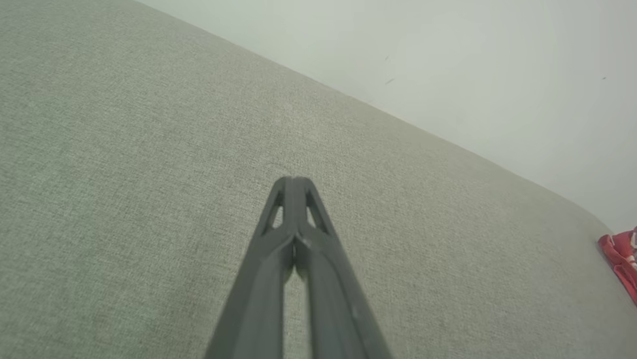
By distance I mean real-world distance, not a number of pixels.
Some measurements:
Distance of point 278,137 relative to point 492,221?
25.3 cm

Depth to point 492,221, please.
36.3 cm

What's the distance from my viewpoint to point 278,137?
28.3 cm

